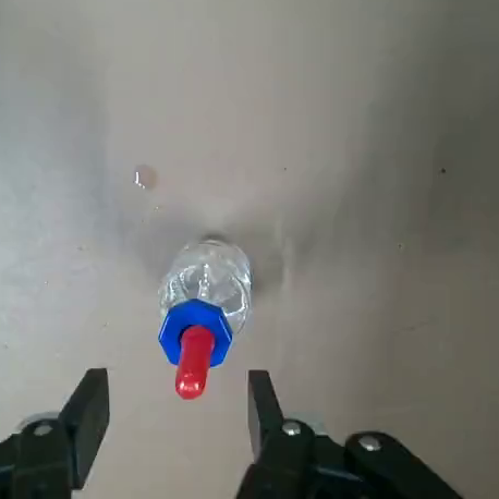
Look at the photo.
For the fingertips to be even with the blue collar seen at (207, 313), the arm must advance 49 millimeters.
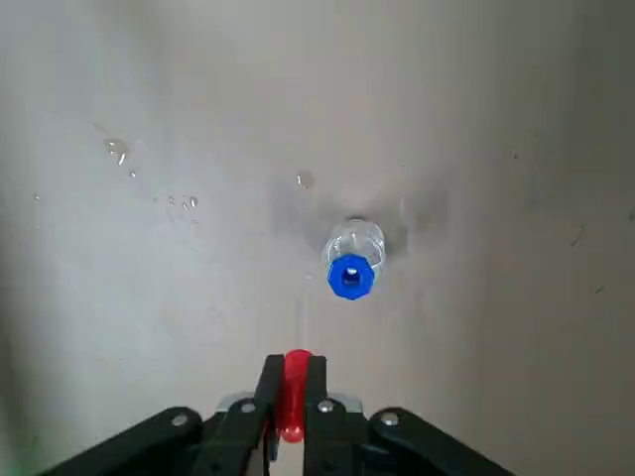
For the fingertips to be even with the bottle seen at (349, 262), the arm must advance 142 millimeters.
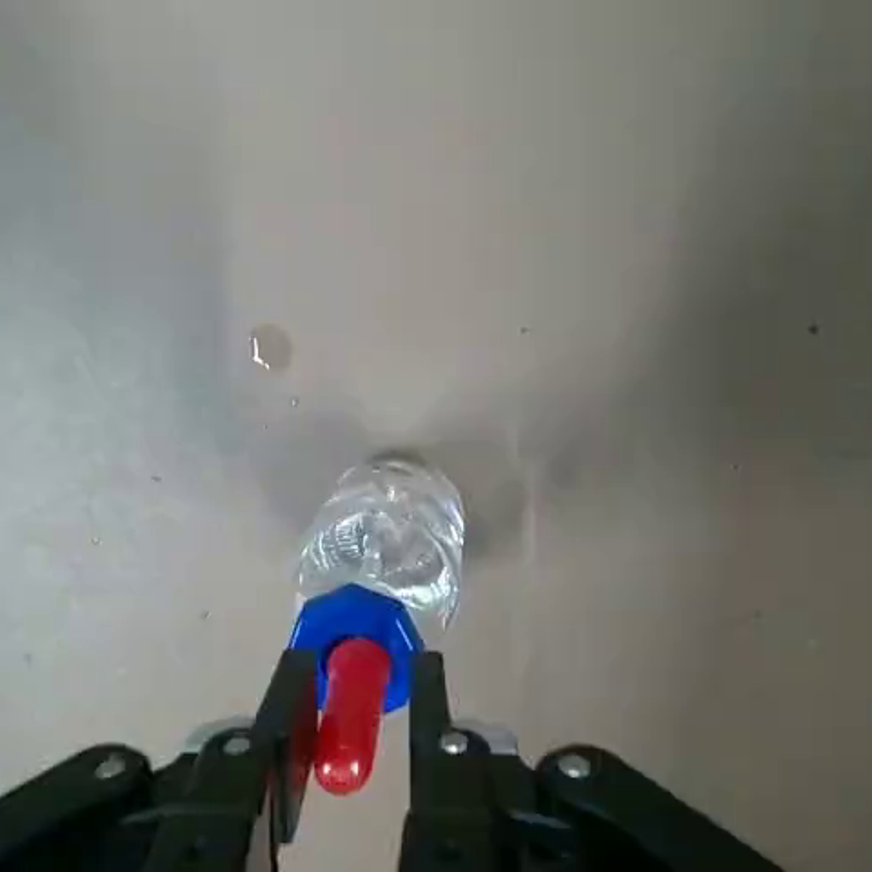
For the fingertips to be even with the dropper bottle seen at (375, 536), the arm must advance 61 millimeters.
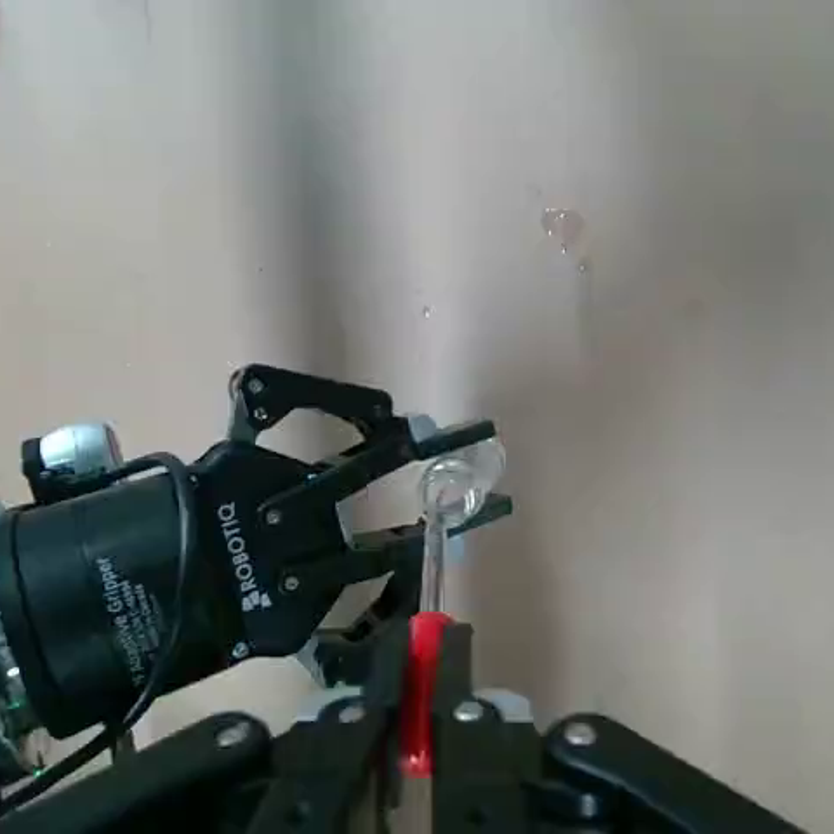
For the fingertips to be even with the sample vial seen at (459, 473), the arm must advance 88 millimeters.
